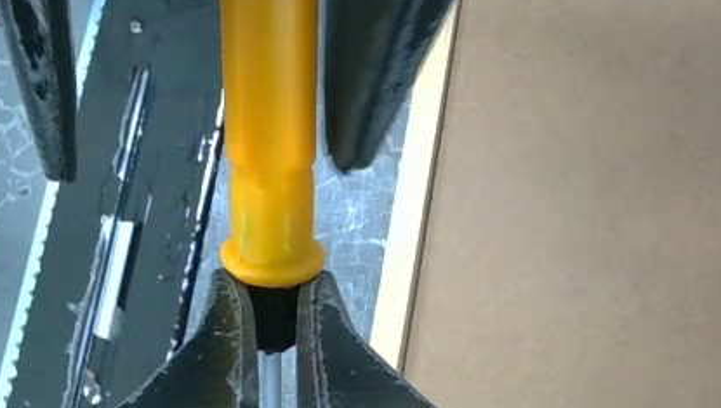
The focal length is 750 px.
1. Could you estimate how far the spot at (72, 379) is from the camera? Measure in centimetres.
42.3 cm.
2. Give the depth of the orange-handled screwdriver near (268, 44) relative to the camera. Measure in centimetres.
11.3 cm.
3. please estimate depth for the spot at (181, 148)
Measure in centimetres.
43.8 cm.
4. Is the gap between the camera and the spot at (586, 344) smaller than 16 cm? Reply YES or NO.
NO.
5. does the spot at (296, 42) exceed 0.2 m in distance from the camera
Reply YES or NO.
NO.
